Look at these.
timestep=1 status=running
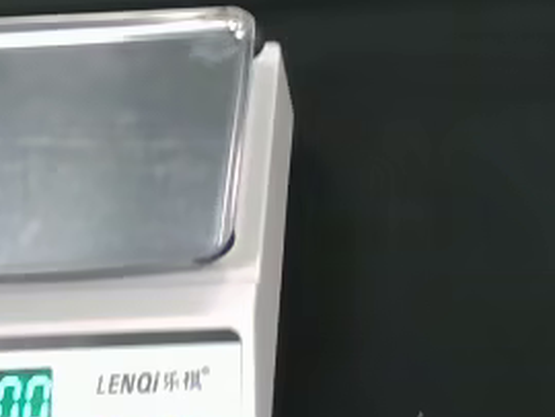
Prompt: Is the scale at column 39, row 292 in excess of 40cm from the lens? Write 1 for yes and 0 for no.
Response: 1

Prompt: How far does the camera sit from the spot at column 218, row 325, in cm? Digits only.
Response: 49.9

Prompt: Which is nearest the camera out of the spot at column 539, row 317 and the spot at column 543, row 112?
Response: spot at column 539, row 317

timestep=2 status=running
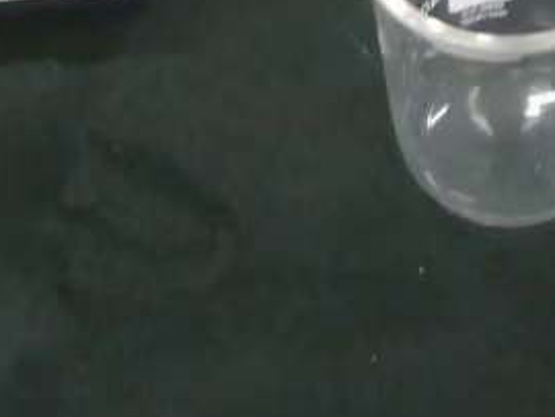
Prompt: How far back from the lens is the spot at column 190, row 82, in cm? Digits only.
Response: 29.3

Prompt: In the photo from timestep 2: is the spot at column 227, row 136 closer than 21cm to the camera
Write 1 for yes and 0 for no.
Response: 0

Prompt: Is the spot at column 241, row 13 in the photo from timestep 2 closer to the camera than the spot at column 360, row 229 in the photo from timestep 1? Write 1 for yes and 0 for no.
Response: 1

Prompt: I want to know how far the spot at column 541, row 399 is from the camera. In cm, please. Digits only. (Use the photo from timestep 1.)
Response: 51.2

